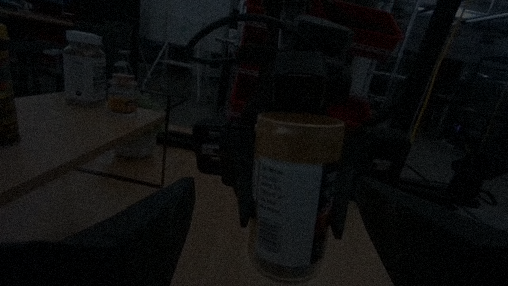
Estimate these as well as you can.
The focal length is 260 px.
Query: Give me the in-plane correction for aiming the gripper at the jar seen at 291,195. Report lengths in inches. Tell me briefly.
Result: Approximately 0.5 inches right and 1.1 inches down.
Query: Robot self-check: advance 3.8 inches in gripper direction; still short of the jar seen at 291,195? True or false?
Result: False.
